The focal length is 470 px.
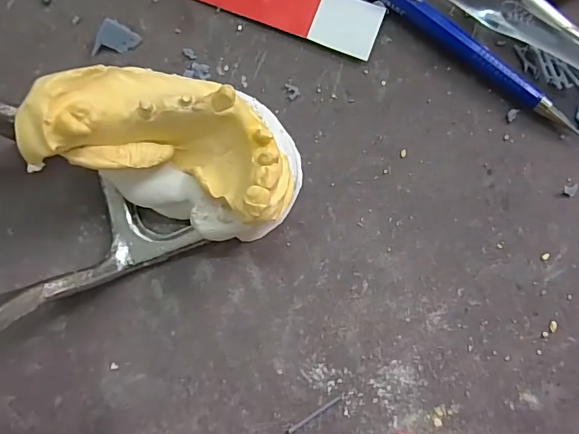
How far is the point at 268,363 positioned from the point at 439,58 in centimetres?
12.3

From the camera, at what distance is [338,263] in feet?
0.534

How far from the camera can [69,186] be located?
6.62 inches

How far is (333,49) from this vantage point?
6.55 inches

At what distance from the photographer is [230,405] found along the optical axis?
16.2 centimetres

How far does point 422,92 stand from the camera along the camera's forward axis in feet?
0.542

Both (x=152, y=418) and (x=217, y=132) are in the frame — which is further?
(x=152, y=418)

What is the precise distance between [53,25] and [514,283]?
0.609ft

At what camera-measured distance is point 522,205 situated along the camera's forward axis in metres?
0.160

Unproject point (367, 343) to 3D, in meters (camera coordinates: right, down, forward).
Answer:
(0.027, 0.042, 0.160)

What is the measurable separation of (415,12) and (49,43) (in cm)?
12.9

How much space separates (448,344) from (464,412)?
23 mm

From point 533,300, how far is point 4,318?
0.157 m

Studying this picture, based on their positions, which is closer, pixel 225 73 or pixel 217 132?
pixel 217 132

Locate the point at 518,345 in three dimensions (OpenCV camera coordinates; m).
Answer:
(0.079, 0.044, 0.157)

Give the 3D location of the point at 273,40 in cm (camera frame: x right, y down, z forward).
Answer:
(-0.5, -6.4, 16.9)

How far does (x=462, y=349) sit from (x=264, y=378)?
0.067 meters

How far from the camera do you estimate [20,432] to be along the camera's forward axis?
0.539 ft

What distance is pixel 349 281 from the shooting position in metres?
0.162

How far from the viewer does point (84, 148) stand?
0.139m
